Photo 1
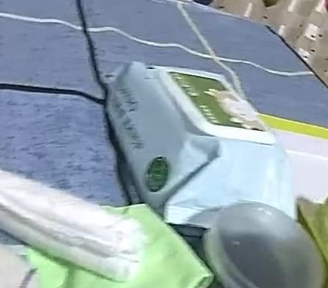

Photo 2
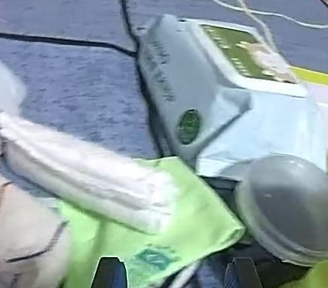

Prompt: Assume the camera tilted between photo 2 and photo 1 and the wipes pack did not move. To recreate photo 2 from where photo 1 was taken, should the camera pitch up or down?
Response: down

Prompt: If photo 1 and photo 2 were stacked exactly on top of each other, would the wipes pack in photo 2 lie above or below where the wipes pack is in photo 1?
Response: above

